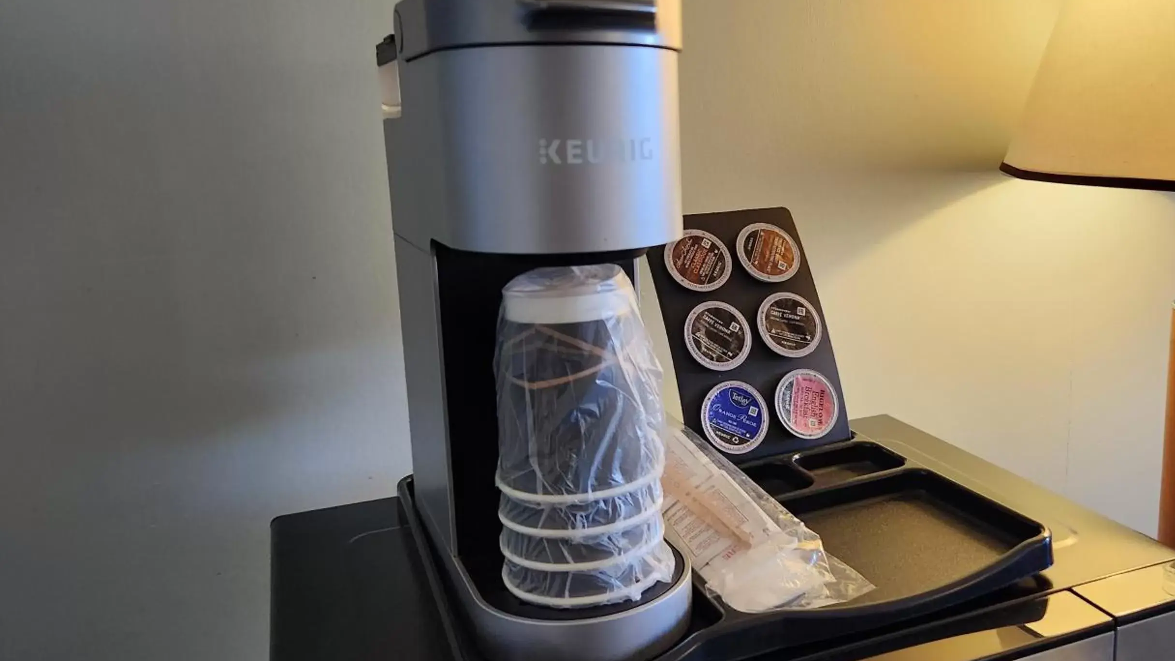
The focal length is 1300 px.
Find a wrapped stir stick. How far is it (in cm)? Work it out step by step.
Position in the image: (746, 535)
Opposite edges: (664, 464), (828, 605)
Span in the image = sqrt((828 - 664)^2 + (605 - 464)^2) = 216 px
True span ≈ 11.7 cm
Depth = focal length * true span / span in the image = 1300 * 11.7 / 216 = 70.4 cm
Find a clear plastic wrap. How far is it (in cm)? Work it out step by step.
Position in the image: (579, 439)
Opposite edges: (570, 268), (587, 605)
Span in the image = sqrt((587 - 570)^2 + (605 - 268)^2) = 337 px
True span ≈ 15.7 cm
Depth = focal length * true span / span in the image = 1300 * 15.7 / 337 = 60.6 cm
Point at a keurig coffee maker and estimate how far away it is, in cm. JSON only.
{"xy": [506, 207], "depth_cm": 56.7}
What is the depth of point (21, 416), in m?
0.843
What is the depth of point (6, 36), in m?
0.794
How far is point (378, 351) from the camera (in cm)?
93.0
